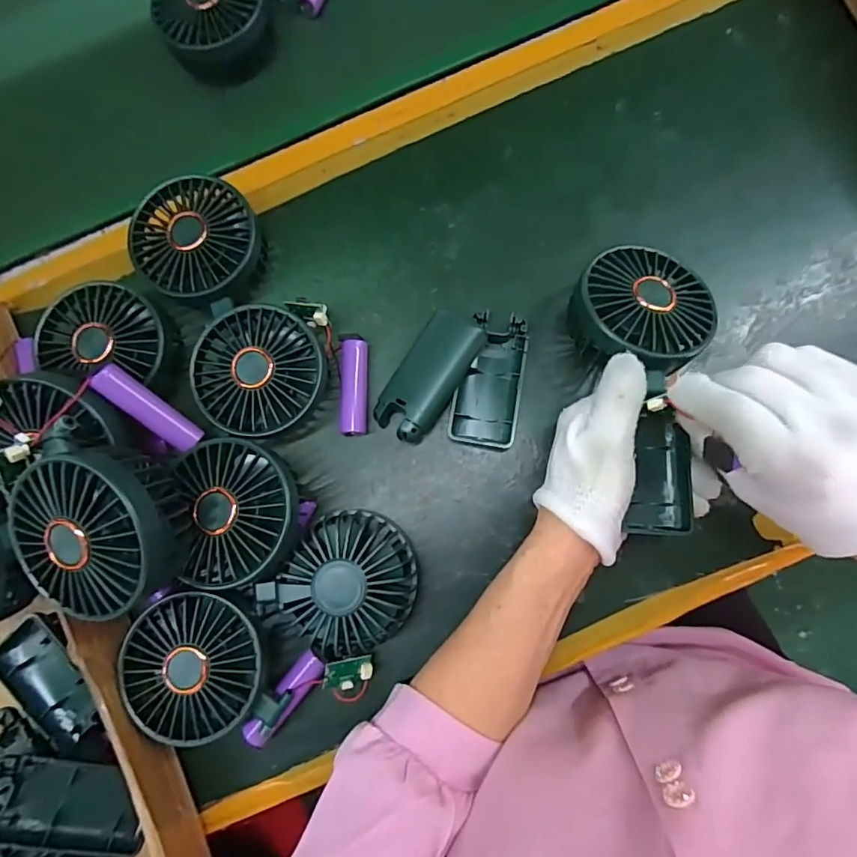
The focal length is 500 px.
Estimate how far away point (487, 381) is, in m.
0.345
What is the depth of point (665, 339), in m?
0.290
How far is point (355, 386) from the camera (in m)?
0.346
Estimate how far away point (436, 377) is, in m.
0.337
